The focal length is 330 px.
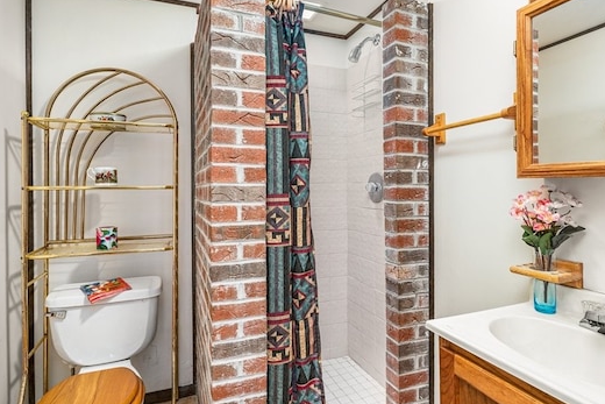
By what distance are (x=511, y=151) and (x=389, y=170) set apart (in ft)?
1.74

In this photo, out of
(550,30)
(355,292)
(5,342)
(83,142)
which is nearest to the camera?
(550,30)

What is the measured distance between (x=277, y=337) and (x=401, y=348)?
0.66m

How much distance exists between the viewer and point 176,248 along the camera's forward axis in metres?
1.73

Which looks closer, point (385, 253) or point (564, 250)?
point (564, 250)

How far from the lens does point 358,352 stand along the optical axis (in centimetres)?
244

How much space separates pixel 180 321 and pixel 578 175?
2098 mm

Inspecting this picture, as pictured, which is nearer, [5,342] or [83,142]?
[5,342]

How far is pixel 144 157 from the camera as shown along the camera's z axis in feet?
6.58

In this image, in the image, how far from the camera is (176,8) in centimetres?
205

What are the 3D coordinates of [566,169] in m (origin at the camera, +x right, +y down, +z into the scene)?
(0.84, -0.11, 1.08)

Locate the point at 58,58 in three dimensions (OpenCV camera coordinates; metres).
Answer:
(-1.40, -0.82, 1.83)

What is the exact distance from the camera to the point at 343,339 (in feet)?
8.42

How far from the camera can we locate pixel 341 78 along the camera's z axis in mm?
2503

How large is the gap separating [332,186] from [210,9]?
1.53 m

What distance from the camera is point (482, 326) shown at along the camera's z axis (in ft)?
3.70

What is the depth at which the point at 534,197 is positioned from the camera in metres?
1.17

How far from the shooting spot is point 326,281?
2.49 metres

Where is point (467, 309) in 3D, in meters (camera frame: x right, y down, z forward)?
(0.75, 0.49, 1.58)

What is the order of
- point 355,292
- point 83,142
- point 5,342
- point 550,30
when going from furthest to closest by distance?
point 355,292 > point 83,142 > point 5,342 > point 550,30

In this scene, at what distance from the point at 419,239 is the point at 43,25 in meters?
2.38

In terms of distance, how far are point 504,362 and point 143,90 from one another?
219 cm

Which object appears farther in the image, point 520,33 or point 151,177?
point 151,177
